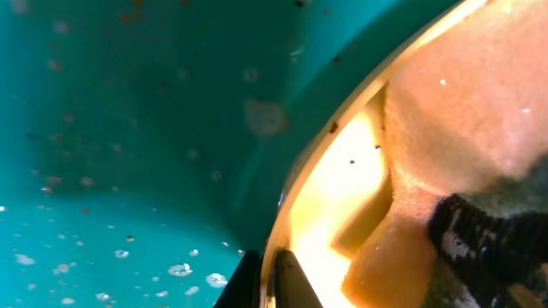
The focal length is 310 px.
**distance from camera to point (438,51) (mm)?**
I'd say 71 mm.

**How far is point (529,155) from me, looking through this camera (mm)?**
It's about 76 mm away.

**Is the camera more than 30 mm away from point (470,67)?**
Yes.

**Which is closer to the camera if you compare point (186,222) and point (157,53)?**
Going with point (157,53).

